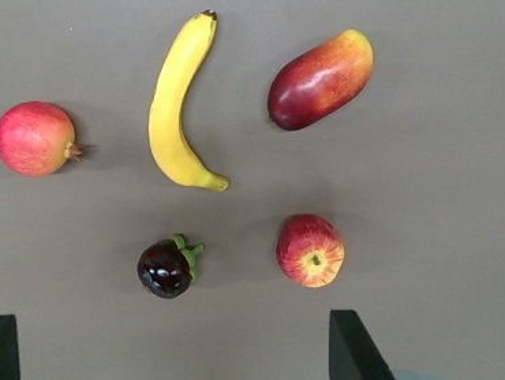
Query: How far does the hand need to go straight ahead to be even with the evenly red round fruit located at (36, 138)?
Result: 0.354 meters
Query: What's the left-right separation from the fingertips to the yellow banana?
Result: 0.024 meters left
Query: How far is the oblong red-yellow mango-like fruit located at (320, 79) in front of your fingers, counting only the gripper's forward direction?
Result: 0.344 meters
Query: Quick sanity check: is the green cap closer than 0.34 meters to the end effector tips? Return a boolean.
Result: false
Query: Would a 0.8 meters advance of the TCP along its approach vector fall short of the yellow banana? Return a boolean.
Result: false
